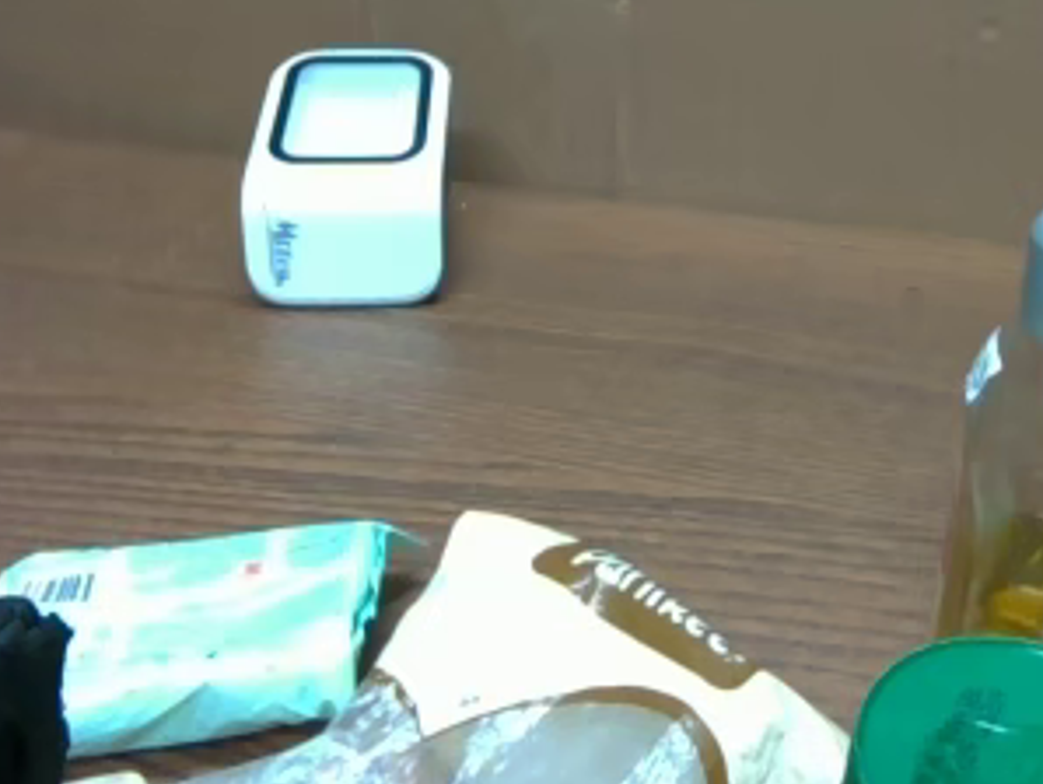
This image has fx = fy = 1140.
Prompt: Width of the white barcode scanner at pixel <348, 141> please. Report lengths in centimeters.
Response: 9 cm.

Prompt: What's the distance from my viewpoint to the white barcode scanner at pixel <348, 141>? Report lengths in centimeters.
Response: 53 cm.

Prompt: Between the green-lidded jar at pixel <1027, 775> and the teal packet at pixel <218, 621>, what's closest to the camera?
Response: The green-lidded jar.

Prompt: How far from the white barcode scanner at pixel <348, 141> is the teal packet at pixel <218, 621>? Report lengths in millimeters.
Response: 264 mm.

